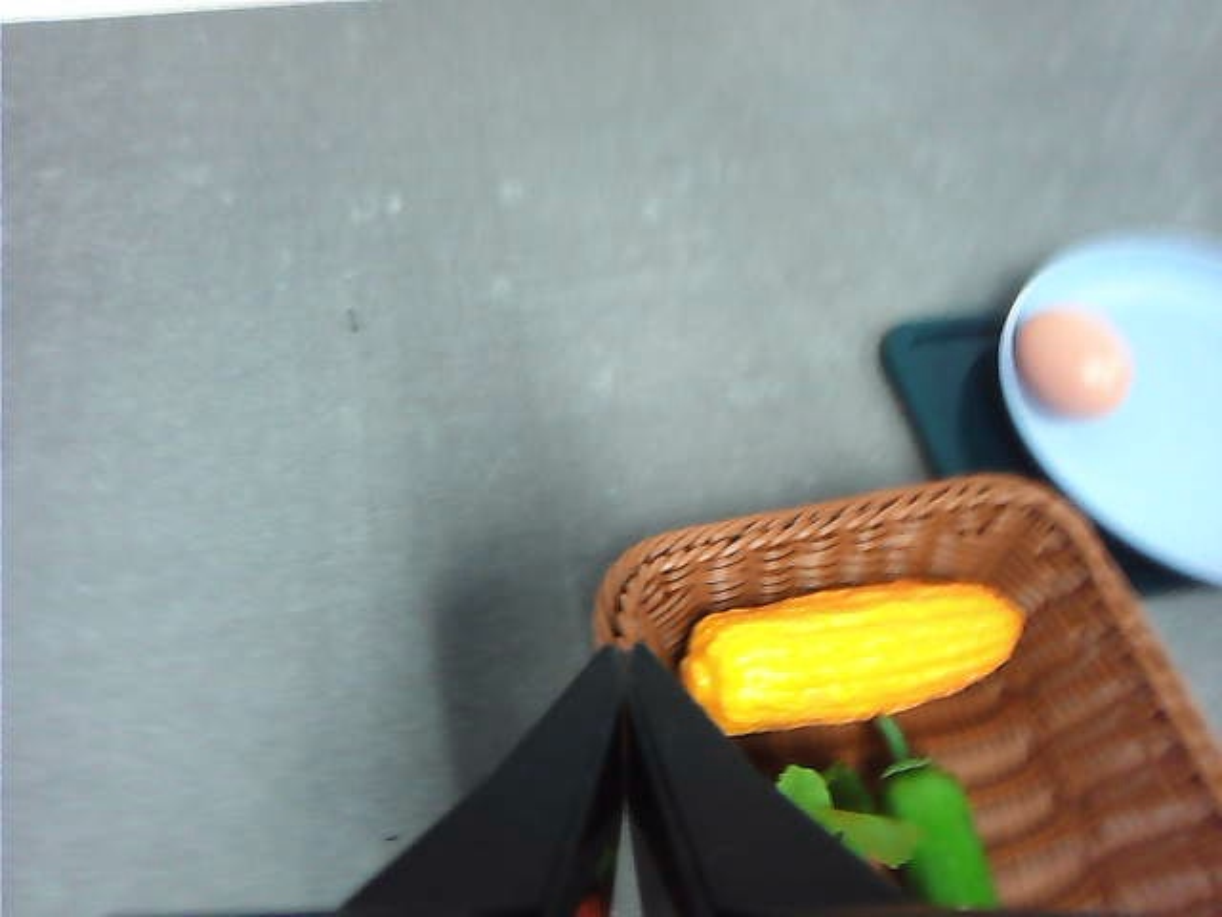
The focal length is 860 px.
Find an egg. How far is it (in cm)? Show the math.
Position in the image: (1075, 362)
Edge pixels: (1031, 319), (1117, 405)
Size in the image = sqrt((1117 - 1031)^2 + (405 - 319)^2) = 122 px
Real size: about 5.8 cm
Depth = focal length * real size / size in the image = 860 * 5.8 / 122 = 40.9 cm
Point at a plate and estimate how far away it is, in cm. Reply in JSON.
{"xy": [1138, 467], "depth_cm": 43.2}
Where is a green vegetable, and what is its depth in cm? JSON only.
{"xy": [881, 839], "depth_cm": 26.1}
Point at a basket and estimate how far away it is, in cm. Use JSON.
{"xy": [1079, 749], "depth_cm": 32.9}
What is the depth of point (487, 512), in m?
0.397
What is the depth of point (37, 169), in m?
0.498
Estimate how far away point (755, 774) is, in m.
0.090
